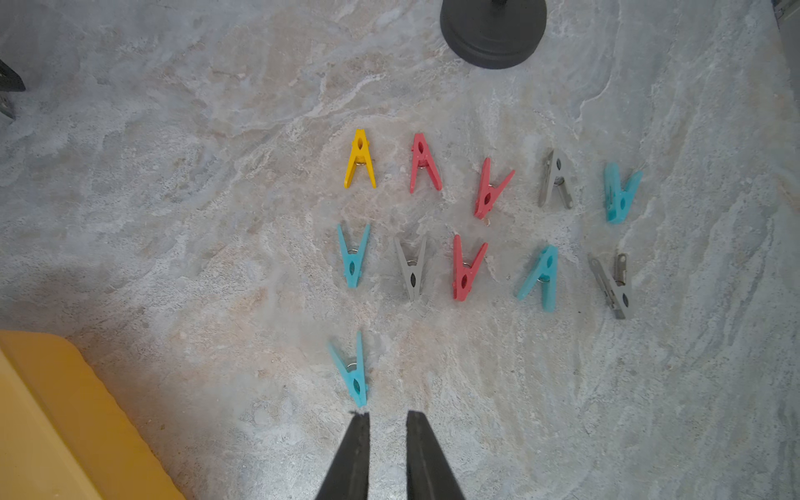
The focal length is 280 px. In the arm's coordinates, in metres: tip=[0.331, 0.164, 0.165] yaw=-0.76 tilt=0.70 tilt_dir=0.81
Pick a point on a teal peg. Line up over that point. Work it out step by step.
Teal peg: pixel (353, 372)
Where the gripper would land: (389, 372)
Offset right in the image ~ -0.030 m
Offset up in the image ~ 0.001 m
Image right, in the arm's axes = (cos(yaw), sin(yaw)) = (cos(-0.76), sin(-0.76)) = (0.725, -0.689)
Image up, in the arm's axes = (-sin(yaw), cos(yaw)) = (0.689, 0.725)
Move = offset right * image right + offset up * image up = -0.030 * (0.725, -0.689) + 0.001 * (0.689, 0.725) = (-0.021, 0.021) m
Goal = tip + move = (0.331, 0.164) + (-0.021, 0.021) = (0.310, 0.185) m
Length of the move = sqrt((-0.021)**2 + 0.021**2) = 0.030 m
Lined up before the move (within 0.02 m)? 0.030 >= 0.02, so no
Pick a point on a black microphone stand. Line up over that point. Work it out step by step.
Black microphone stand: pixel (493, 30)
Where the gripper would land: (389, 372)
Offset right in the image ~ 0.105 m
Offset up in the image ~ 0.316 m
Image right, in the arm's axes = (cos(yaw), sin(yaw)) = (cos(-0.76), sin(-0.76)) = (0.725, -0.689)
Image up, in the arm's axes = (-sin(yaw), cos(yaw)) = (0.689, 0.725)
Move = offset right * image right + offset up * image up = 0.105 * (0.725, -0.689) + 0.316 * (0.689, 0.725) = (0.294, 0.157) m
Goal = tip + move = (0.331, 0.164) + (0.294, 0.157) = (0.625, 0.321) m
Length of the move = sqrt(0.294**2 + 0.157**2) = 0.333 m
Lined up before the move (within 0.02 m)? 0.333 >= 0.02, so no
